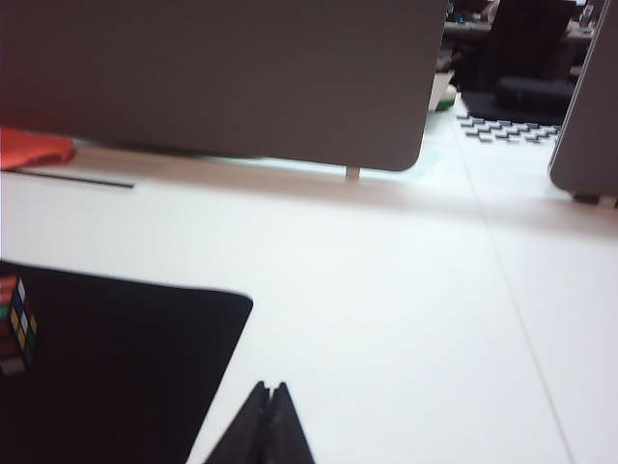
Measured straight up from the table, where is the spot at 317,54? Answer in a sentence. The spot at 317,54 is 19.4 centimetres above the table.
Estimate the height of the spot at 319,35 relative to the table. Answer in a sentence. The spot at 319,35 is 22.0 centimetres above the table.
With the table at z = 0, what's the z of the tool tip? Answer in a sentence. To bring its tips level with the table, the hand must descend 21.4 centimetres.
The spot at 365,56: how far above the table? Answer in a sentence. The spot at 365,56 is 19.6 centimetres above the table.
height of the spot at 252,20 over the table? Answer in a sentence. The spot at 252,20 is 23.1 centimetres above the table.
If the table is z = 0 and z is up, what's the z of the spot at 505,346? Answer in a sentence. Relative to the table, the height of the spot at 505,346 is 0.0 centimetres.
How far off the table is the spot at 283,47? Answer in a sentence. The spot at 283,47 is 20.0 centimetres above the table.
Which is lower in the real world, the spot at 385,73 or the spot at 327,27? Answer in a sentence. The one that's lower is the spot at 385,73.
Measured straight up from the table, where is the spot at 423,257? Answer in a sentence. Relative to the table, the height of the spot at 423,257 is 0.0 centimetres.
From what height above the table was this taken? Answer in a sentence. The camera is 29.5 centimetres above the table.
